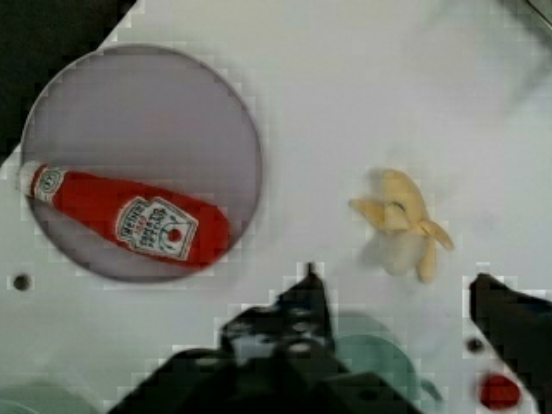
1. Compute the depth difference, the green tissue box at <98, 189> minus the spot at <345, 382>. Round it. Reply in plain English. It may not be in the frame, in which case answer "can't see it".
can't see it
2. how far away is the spot at <261, 387> from the camera in this shot
No need to be exact. Reply in plain English.
It's about 105 millimetres away.
3. distance the spot at <304, 385> and the spot at <418, 218>
No need to be exact. Reply in plain English.
About 490 millimetres.
